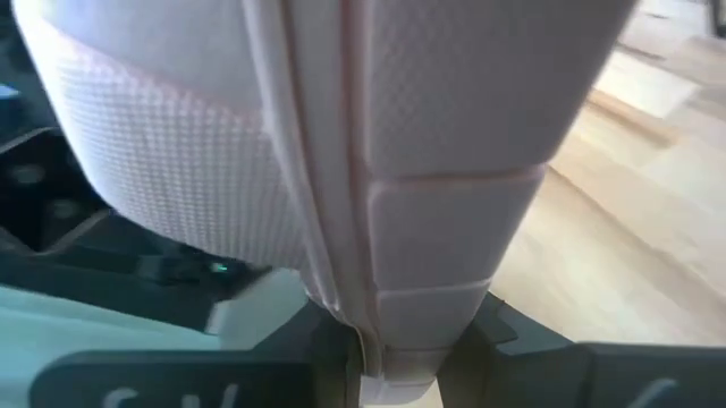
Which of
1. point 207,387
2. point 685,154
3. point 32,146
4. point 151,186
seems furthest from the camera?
point 685,154

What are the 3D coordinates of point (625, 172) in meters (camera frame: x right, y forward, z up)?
(0.251, 0.343, 0.031)

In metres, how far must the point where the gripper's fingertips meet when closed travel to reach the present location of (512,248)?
0.318

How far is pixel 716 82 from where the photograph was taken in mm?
325

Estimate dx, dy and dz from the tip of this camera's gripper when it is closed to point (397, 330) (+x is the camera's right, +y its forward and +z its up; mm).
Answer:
(-3, -35, -7)

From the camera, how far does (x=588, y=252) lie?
335mm

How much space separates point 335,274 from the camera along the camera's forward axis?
65 millimetres

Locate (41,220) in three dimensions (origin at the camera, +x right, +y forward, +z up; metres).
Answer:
(-0.136, 0.155, -0.006)

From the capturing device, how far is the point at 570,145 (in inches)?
15.50

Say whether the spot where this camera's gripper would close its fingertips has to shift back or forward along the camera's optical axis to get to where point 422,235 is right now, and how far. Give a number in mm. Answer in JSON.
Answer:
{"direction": "back", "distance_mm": 50}

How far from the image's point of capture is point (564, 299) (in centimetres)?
33.2

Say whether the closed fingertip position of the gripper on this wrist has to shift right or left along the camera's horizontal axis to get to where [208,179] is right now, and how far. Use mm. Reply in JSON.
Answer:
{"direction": "left", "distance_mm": 33}

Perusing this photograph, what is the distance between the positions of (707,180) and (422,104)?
0.373 meters

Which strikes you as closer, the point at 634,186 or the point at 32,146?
the point at 32,146

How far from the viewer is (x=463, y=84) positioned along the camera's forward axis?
46 millimetres

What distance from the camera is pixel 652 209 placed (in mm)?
315

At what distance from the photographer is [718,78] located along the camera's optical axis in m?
0.325

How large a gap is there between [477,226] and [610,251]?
1.101 feet

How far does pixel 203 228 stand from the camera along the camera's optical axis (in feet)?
0.200

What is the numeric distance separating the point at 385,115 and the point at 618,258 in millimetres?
353

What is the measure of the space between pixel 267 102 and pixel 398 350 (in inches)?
2.32

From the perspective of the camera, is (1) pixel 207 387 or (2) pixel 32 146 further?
(2) pixel 32 146

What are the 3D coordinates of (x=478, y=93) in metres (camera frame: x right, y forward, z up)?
(0.015, 0.047, 0.014)

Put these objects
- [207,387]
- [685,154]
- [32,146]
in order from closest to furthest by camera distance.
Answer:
[207,387]
[32,146]
[685,154]

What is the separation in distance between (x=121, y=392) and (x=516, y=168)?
5.5cm

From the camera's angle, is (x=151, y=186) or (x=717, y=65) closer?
(x=151, y=186)

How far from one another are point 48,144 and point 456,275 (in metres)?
0.178
